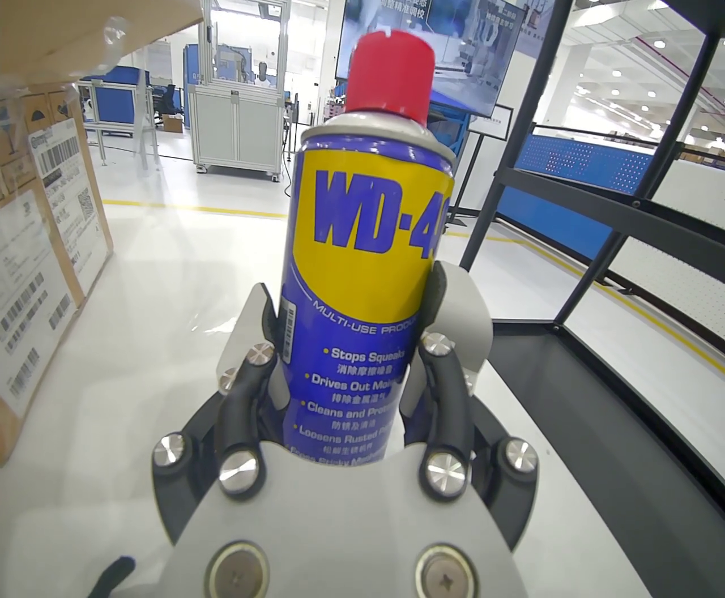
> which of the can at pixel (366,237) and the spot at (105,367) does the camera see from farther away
spot at (105,367)
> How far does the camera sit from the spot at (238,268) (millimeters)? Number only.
307
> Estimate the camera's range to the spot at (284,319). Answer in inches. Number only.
4.1
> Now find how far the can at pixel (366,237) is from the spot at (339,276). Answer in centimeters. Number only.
1.5
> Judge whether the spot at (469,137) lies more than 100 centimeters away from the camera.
Yes.
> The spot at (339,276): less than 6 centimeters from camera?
No.
